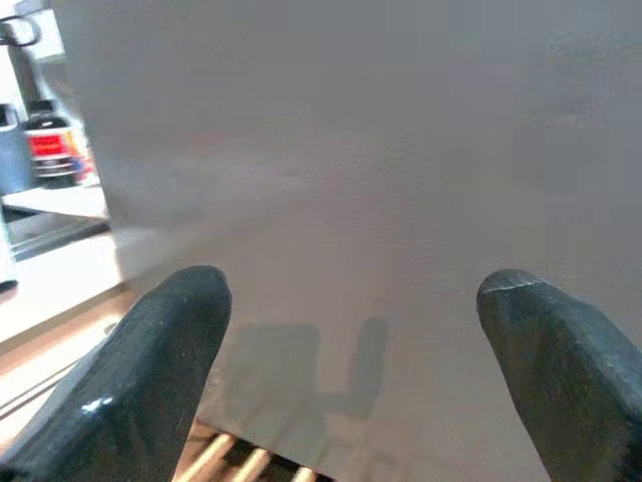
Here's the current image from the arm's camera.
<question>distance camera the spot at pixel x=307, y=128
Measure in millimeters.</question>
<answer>That's 224mm.</answer>
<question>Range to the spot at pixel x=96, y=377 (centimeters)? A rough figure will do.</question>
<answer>About 6cm.</answer>
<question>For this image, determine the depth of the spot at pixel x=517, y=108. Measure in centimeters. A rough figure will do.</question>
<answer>It's 17cm away.</answer>
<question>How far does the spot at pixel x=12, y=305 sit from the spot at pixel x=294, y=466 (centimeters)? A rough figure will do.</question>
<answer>Estimated: 25cm.</answer>
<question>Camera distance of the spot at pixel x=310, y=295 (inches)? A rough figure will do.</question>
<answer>Around 11in.</answer>
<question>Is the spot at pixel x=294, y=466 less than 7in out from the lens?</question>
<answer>No.</answer>
